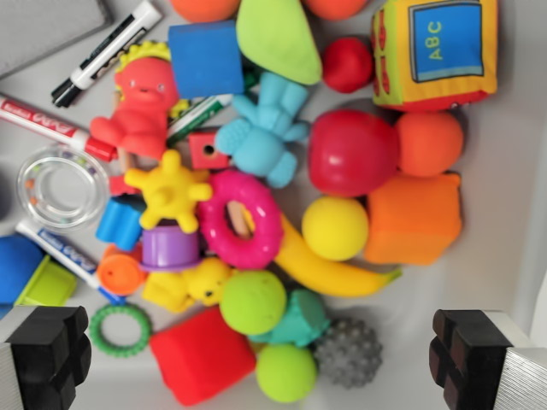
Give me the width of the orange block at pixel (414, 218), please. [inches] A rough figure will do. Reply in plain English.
The width of the orange block at pixel (414, 218) is 3 inches.
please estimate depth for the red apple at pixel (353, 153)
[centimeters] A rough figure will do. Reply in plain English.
The red apple at pixel (353, 153) is at a depth of 34 centimeters.
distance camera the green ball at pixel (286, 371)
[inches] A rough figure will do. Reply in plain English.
Relative to the camera, the green ball at pixel (286, 371) sits at a depth of 16 inches.
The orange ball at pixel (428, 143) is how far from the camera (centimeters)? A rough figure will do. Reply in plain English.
Relative to the camera, the orange ball at pixel (428, 143) sits at a depth of 36 centimeters.
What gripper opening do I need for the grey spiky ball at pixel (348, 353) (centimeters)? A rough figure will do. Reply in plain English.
The estimated width of the grey spiky ball at pixel (348, 353) is 6 centimeters.
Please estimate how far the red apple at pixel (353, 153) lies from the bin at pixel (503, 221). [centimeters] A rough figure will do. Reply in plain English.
Between the red apple at pixel (353, 153) and the bin at pixel (503, 221), the distance is 13 centimeters.
